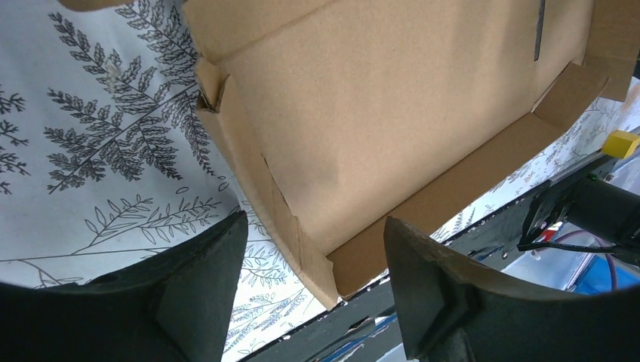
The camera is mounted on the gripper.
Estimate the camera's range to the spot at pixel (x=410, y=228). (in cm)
Approximately 12.4 cm.
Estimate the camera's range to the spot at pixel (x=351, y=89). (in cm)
Approximately 14.9 cm.
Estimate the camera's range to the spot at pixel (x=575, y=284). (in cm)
Approximately 84.1 cm.
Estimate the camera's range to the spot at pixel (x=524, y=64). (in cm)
Approximately 21.5 cm.
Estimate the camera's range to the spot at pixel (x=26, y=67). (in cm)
Approximately 8.9 cm.
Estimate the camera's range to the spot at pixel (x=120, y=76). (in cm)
Approximately 10.1 cm.
